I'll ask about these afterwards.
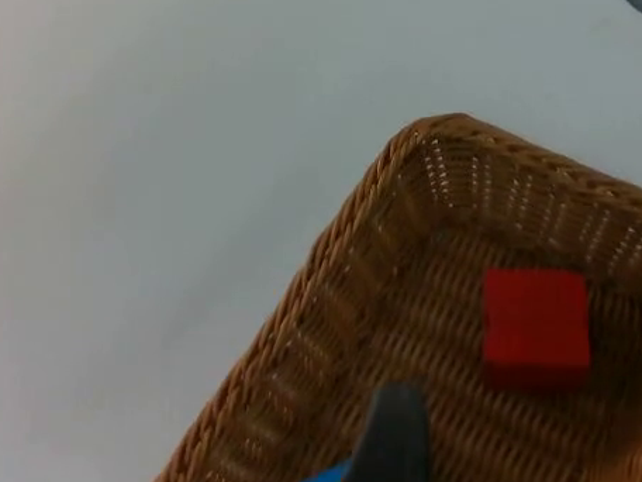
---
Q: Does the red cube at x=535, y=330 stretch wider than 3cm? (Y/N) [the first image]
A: Y
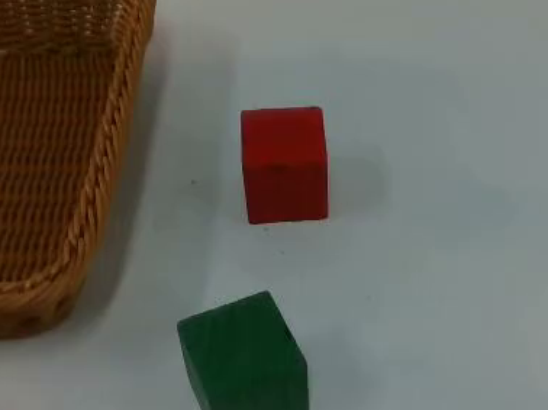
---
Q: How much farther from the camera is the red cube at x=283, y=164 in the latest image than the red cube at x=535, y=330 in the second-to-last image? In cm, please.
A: 8.8
